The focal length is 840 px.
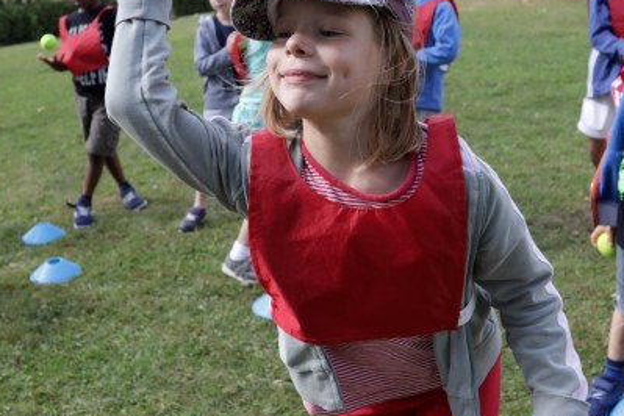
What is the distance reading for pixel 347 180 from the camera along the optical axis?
1.89 meters

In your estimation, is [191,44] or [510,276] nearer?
[510,276]

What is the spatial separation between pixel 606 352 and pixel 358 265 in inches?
108

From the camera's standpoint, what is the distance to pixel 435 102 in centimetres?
507

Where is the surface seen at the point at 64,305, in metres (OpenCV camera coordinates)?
(-1.49, 0.58, 5.11)

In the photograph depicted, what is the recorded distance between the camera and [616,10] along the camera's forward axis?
4.74 meters

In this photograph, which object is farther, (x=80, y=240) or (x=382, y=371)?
(x=80, y=240)

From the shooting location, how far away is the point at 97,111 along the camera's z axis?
643 centimetres

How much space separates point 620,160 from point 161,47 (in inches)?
91.4

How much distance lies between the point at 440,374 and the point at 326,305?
38 cm

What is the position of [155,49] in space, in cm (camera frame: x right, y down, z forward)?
(-32, -32, 170)

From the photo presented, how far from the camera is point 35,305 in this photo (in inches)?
202

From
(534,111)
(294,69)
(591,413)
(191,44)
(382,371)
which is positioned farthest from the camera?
(191,44)

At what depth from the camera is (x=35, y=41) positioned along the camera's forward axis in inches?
980

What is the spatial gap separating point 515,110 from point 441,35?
4.56 meters

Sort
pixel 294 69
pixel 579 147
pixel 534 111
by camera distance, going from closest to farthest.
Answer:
pixel 294 69, pixel 579 147, pixel 534 111

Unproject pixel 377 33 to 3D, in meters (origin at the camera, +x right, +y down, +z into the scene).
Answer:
(0.14, -0.37, 1.78)

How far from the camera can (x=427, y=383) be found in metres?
2.12

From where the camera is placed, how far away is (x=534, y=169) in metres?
7.08

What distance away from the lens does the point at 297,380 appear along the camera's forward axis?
7.15 feet

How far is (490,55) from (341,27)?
11.5 metres

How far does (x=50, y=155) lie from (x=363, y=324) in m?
7.61
